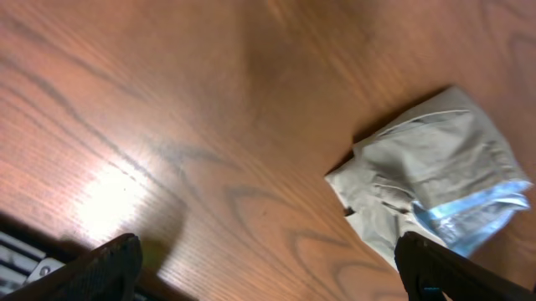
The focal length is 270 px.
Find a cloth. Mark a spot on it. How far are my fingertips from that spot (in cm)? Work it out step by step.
Where the fingertips would meet: pixel (266, 247), depth ≈ 9.5 cm
Cloth: pixel (432, 181), depth ≈ 33.2 cm
Ahead = object depth - fingertip depth = 33.2 - 9.5 = 23.7 cm
Right of the fingertips ≈ 20.1 cm
Down from the fingertips ≈ 0.3 cm
Straight-line distance = sqrt(ahead^2 + right^2 + down^2) = sqrt(23.7^2 + 20.1^2 + 0.3^2) = 31.1 cm
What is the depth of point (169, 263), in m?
0.364
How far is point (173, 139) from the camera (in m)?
0.341
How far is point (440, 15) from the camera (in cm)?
39.9
